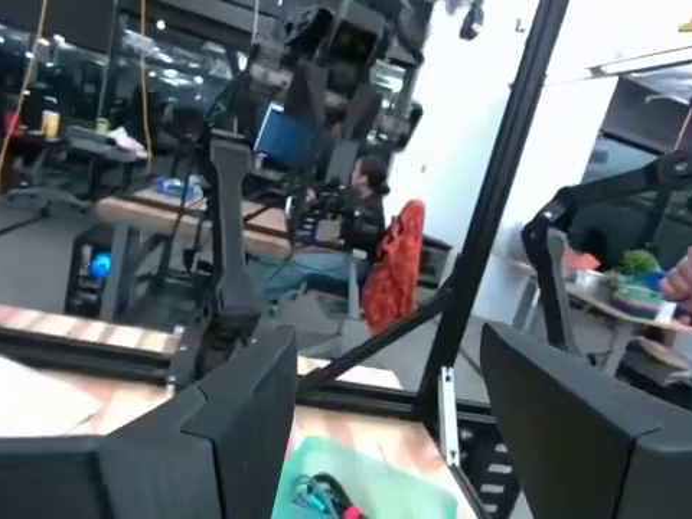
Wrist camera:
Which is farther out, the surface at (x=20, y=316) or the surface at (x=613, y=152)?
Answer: the surface at (x=613, y=152)
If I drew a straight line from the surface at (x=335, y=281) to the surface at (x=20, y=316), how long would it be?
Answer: 1.92 metres
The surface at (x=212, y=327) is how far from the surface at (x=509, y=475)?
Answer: 0.60 metres
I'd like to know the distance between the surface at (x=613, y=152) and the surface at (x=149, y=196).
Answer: 5.08 metres
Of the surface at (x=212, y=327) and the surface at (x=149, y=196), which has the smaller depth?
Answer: the surface at (x=212, y=327)
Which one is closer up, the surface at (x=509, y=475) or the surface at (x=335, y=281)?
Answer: the surface at (x=509, y=475)
